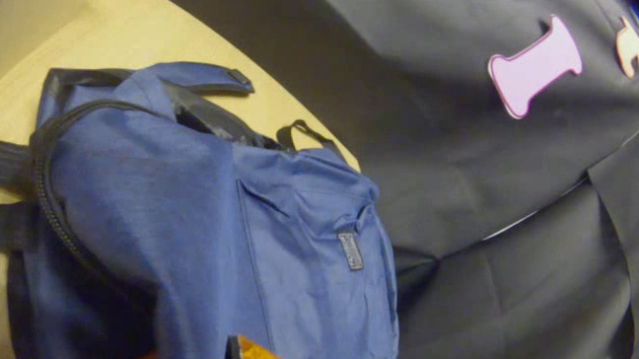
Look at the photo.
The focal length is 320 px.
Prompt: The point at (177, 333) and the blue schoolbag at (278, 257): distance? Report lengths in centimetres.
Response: 13.9 cm.

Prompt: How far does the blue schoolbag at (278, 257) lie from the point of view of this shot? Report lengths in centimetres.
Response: 22.8 cm.

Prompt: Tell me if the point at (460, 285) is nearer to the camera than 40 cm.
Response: No.

